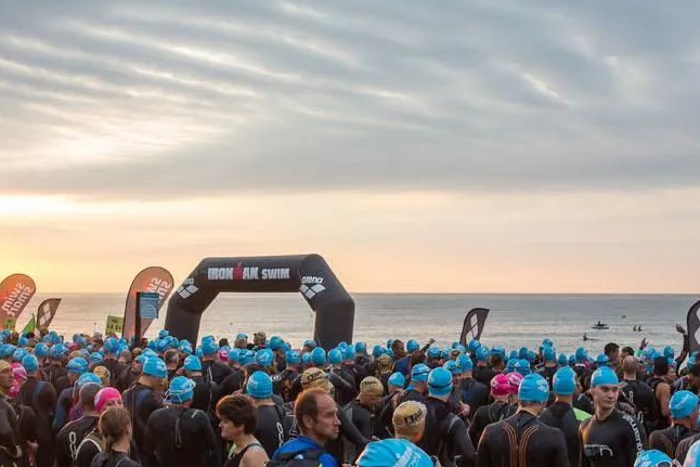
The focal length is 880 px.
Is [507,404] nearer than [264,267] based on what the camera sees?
Yes

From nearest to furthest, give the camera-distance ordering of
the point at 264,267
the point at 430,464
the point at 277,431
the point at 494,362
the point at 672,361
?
the point at 430,464, the point at 277,431, the point at 494,362, the point at 672,361, the point at 264,267

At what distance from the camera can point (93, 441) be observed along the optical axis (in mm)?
6395

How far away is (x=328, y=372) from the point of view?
13.1 metres

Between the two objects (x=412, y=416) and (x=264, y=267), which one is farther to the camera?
(x=264, y=267)

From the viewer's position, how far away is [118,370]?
12981mm

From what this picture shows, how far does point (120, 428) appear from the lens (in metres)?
5.95

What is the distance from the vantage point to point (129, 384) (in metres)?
12.6

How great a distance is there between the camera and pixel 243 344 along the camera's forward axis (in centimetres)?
1764

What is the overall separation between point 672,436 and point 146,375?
5424mm

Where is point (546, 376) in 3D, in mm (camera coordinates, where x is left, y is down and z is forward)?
(-3376, 2457, 14727)

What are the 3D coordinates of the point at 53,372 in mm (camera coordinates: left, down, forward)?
(4845, 2297, 14494)

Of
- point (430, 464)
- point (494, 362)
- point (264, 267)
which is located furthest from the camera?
point (264, 267)

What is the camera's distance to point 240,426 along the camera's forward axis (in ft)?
20.0

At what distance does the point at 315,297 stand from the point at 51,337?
679 centimetres

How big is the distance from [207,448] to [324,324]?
49.6ft

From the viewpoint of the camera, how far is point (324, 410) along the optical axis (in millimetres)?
5345

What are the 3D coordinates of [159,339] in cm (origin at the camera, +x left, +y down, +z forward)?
(391, 222, 1818)

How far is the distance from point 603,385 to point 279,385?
805 centimetres

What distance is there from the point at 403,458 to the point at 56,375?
40.0 ft

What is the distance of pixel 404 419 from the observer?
19.3 feet

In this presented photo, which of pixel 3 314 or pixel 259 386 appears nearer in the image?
pixel 259 386

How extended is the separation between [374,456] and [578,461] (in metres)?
5.72
